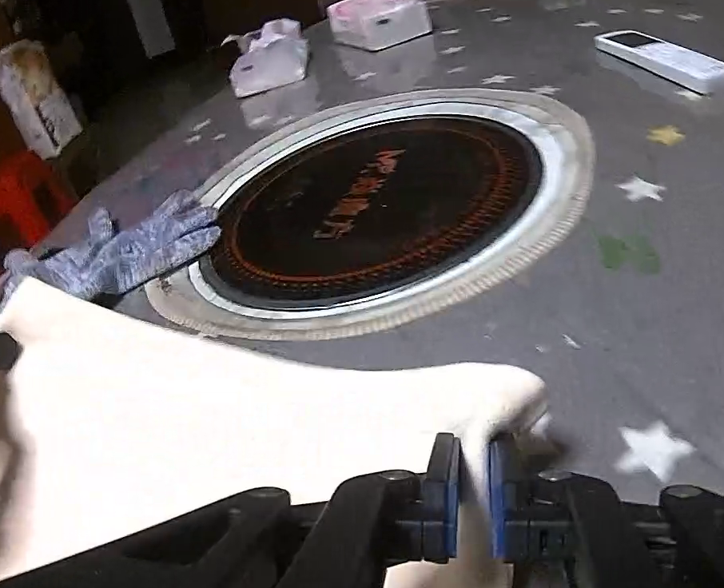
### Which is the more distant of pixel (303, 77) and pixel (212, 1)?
In terms of distance to the camera, between pixel (303, 77) and pixel (212, 1) the larger belongs to pixel (212, 1).

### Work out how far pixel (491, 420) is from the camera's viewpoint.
Pixel (491, 420) appears at a camera distance of 160 millimeters.

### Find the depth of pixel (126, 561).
The scene depth at pixel (126, 561) is 66 millimeters.

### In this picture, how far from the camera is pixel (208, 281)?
The distance between the lens and pixel (208, 281) is 364 millimeters.

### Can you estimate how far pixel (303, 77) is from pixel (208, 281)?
Pixel (303, 77) lies at a distance from pixel (208, 281) of about 377 millimeters.

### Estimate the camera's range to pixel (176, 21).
Pixel (176, 21) has a depth from the camera of 4266 millimeters.

